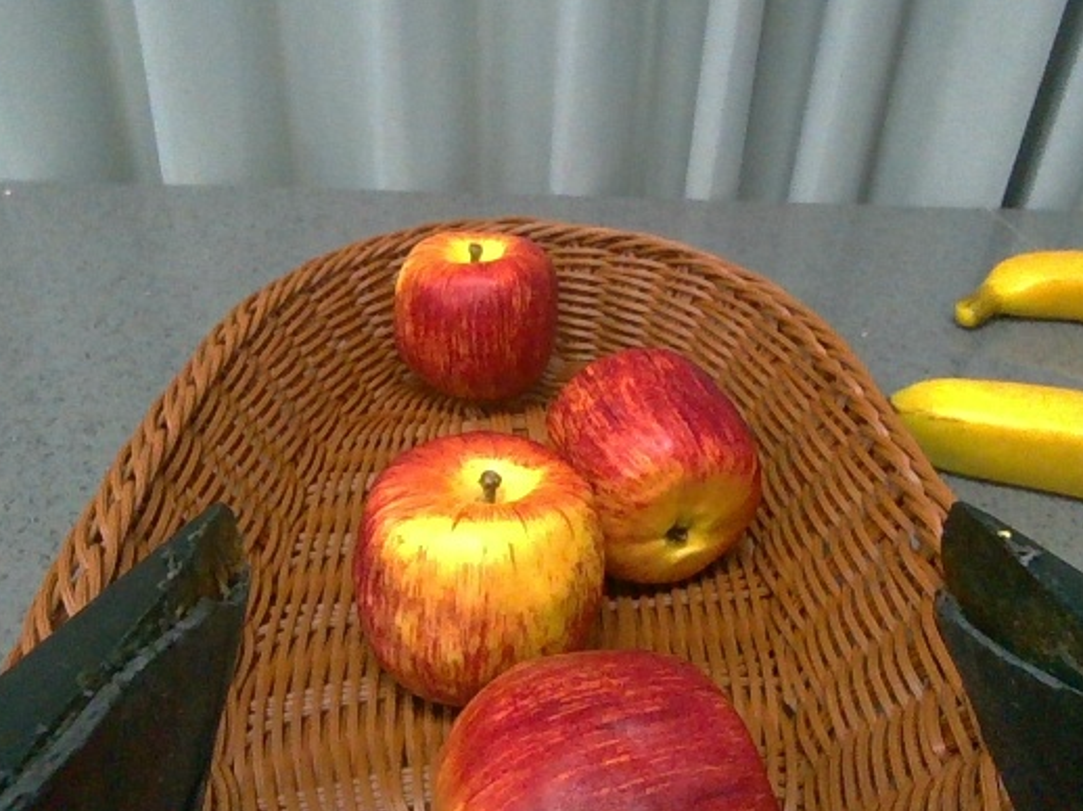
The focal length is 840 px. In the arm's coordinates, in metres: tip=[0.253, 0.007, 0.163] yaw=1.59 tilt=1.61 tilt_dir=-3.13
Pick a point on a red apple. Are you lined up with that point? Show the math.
Red apple: pixel (611, 736)
Spot straight below the gripper: below the picture
Error right in the picture ≈ 0.014 m
Error up in the picture ≈ 0.024 m
Picture right, in the arm's axes = (cos(yaw), sin(yaw)) = (cos(1.59), sin(1.59)) = (-0.019, 1.000)
Picture up, in the arm's axes = (-sin(yaw), cos(yaw)) = (-1.000, -0.019)
Move = error right × picture right + error up × picture up = 0.014 × (-0.019, 1.000) + 0.024 × (-1.000, -0.019) = (-0.024, 0.014) m
Goal = tip + move = (0.253, 0.007) + (-0.024, 0.014) = (0.229, 0.021) m
Distance to move = √((-0.024)² + 0.014²) = 0.028 m
Lined up (within 0.02 m)? 0.028 ≥ 0.02, so no
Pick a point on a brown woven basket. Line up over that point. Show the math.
Brown woven basket: pixel (295, 402)
Spot straight below the gripper: below the picture
Error right in the picture ≈ -0.087 m
Error up in the picture ≈ 0.203 m
Picture right, in the arm's axes = (cos(yaw), sin(yaw)) = (cos(1.59), sin(1.59)) = (-0.019, 1.000)
Picture up, in the arm's axes = (-sin(yaw), cos(yaw)) = (-1.000, -0.019)
Move = error right × picture right + error up × picture up = -0.087 × (-0.019, 1.000) + 0.203 × (-1.000, -0.019) = (-0.201, -0.091) m
Goal = tip + move = (0.253, 0.007) + (-0.201, -0.091) = (0.052, -0.084) m
Distance to move = √((-0.201)² + (-0.091)²) = 0.221 m
Lined up before the move (within 0.02 m)? 0.221 ≥ 0.02, so no
